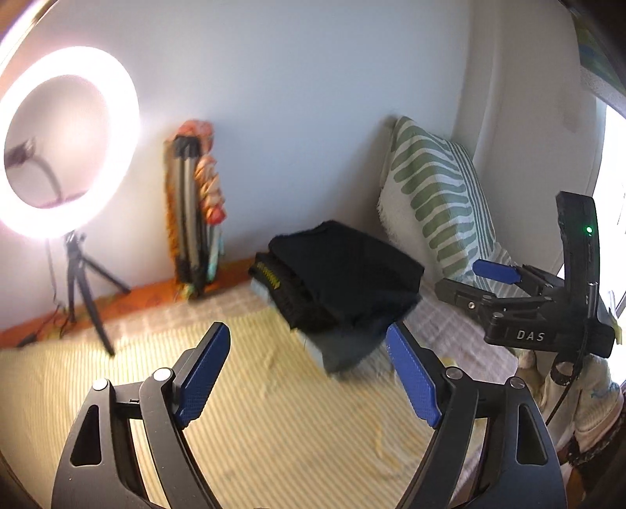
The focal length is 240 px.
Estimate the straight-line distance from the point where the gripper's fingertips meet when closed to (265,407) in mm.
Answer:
233

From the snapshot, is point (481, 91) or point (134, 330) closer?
point (134, 330)

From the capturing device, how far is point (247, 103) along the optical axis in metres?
0.358

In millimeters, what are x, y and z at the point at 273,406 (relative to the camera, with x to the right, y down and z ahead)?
(-47, 203, 283)

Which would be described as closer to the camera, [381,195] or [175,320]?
[175,320]

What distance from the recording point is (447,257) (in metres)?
0.564

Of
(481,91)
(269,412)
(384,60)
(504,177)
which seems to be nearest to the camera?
(269,412)

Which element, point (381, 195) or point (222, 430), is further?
point (381, 195)

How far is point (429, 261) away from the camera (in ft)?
1.982

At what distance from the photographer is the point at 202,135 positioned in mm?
312

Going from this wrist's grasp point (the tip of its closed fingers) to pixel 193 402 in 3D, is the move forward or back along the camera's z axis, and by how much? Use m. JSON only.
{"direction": "back", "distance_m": 0.063}

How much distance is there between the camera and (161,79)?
242 mm

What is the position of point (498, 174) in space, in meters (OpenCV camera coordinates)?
(1.014, -0.449, 0.915)

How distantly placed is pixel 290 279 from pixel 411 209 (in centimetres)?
42.0

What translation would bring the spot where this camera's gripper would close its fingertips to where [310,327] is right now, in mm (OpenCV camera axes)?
(4, 61, 197)

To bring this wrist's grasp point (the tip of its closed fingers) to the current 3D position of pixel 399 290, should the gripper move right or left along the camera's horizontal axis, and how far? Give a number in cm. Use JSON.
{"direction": "right", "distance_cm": 13.9}

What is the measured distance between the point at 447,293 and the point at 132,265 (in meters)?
0.509

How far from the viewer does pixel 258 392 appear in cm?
29.7

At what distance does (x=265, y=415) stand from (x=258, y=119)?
1.599ft

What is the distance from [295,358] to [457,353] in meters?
0.330

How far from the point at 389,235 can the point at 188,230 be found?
52.6 centimetres

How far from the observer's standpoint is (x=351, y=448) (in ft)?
0.789

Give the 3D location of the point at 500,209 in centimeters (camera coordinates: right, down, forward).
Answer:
(101.7, -26.0, 94.3)

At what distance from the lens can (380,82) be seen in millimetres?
480

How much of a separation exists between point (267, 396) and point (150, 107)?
1.554 feet

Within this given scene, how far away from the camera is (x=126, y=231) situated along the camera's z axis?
1.135ft

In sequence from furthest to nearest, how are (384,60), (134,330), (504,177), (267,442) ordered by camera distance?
(504,177), (384,60), (134,330), (267,442)
